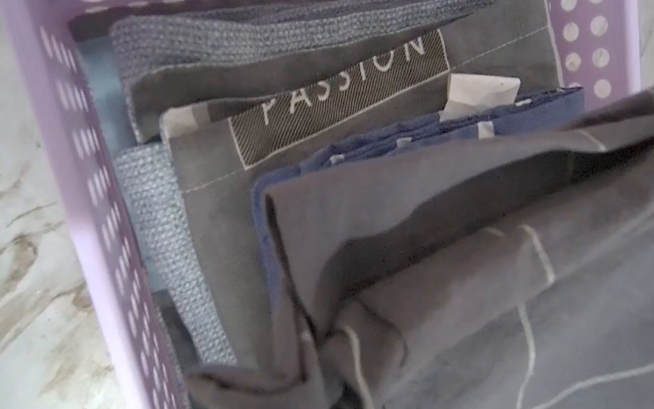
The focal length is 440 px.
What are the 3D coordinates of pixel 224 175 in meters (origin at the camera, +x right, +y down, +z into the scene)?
(-0.036, -0.010, 0.158)

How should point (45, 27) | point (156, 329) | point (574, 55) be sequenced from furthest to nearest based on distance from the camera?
point (574, 55)
point (156, 329)
point (45, 27)

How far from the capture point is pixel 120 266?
0.490 ft

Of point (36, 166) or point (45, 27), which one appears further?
point (36, 166)

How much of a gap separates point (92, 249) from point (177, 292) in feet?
0.155

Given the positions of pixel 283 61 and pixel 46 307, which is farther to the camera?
pixel 46 307

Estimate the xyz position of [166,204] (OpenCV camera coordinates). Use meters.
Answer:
(-0.058, 0.000, 0.161)

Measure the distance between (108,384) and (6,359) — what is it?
4.4cm

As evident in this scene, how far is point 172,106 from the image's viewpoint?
0.510ft

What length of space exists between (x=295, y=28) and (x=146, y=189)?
8.3 cm

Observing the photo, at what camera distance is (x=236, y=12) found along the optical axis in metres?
0.173

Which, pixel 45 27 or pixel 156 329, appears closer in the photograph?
pixel 45 27

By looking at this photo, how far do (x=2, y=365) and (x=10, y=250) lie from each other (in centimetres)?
4.9

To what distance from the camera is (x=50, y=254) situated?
0.657 feet

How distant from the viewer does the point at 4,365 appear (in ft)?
0.659

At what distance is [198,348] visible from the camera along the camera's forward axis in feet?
0.595

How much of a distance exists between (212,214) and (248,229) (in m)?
0.014

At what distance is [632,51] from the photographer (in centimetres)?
21.0

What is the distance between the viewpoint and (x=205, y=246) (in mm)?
163

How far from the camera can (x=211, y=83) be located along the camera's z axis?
161 millimetres

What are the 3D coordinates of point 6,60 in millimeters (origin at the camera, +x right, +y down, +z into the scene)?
(-131, -56, 180)

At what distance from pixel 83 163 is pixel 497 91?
17.1 cm

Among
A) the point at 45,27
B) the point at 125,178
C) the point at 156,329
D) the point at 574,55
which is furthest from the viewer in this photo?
the point at 574,55
